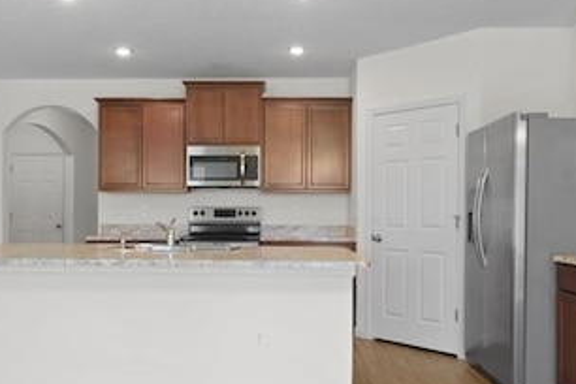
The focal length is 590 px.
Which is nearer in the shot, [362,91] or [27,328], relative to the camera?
[27,328]

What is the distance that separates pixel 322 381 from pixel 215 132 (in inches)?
129

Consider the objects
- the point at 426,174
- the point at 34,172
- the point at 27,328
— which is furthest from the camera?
the point at 34,172

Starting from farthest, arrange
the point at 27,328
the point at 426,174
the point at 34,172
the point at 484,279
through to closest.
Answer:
the point at 34,172
the point at 426,174
the point at 484,279
the point at 27,328

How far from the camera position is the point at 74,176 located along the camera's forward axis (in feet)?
26.9

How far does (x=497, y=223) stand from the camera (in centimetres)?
389

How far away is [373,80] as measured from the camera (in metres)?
5.40

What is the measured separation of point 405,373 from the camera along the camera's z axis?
4.20m

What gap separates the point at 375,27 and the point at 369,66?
843 mm

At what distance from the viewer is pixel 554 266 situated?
354 centimetres

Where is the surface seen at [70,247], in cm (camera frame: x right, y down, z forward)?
(-137, 36, 364)

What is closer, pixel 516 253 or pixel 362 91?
pixel 516 253

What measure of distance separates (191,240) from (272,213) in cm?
90

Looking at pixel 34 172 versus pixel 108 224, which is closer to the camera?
pixel 108 224

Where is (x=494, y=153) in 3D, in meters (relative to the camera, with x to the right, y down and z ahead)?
(1.38, -0.25, 4.01)

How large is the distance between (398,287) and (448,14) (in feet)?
7.36

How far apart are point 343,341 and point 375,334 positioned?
2178 millimetres

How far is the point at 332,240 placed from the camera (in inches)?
236

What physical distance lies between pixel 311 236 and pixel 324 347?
9.61 ft

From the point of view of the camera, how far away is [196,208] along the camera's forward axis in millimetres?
6221

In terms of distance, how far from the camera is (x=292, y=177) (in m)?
5.93

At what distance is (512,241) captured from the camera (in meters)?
3.63

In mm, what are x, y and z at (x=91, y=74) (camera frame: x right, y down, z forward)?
(-2021, -1191, 6081)
